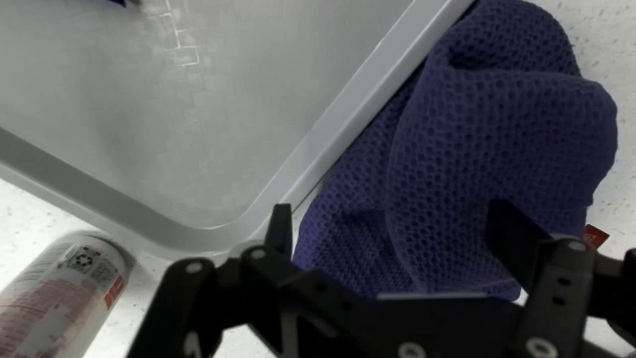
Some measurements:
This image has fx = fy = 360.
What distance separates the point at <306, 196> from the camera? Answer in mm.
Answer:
230 millimetres
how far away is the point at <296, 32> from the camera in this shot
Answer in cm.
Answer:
19 centimetres
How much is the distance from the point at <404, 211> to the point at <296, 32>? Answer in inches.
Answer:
4 inches
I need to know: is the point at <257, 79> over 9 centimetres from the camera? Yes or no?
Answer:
yes
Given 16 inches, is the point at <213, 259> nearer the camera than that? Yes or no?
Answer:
yes
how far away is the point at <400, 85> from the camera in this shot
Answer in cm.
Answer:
20 centimetres
